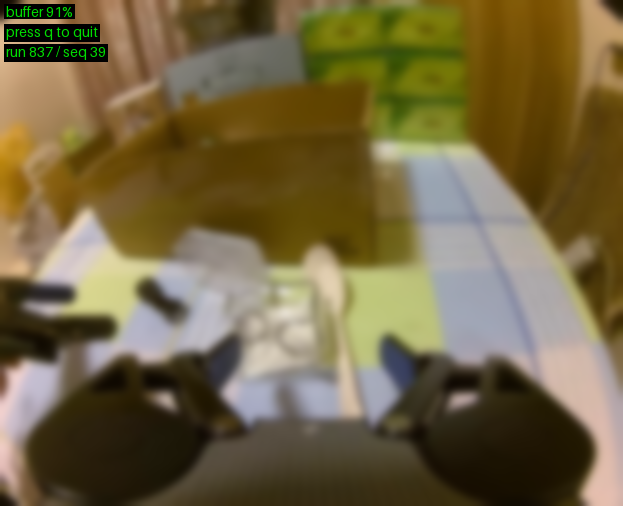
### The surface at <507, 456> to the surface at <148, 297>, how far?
Best guess: 12.0 inches.

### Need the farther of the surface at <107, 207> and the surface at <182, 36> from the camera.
I'd go with the surface at <182, 36>.

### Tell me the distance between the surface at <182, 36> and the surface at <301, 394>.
I get 66.9 inches.

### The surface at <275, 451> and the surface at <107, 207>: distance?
approx 13.5 inches

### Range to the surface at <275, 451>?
Depth: 1.8 inches.

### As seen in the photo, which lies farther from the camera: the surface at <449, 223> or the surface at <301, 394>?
The surface at <449, 223> is the more distant one.

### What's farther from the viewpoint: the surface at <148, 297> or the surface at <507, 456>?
The surface at <148, 297> sits farther back.

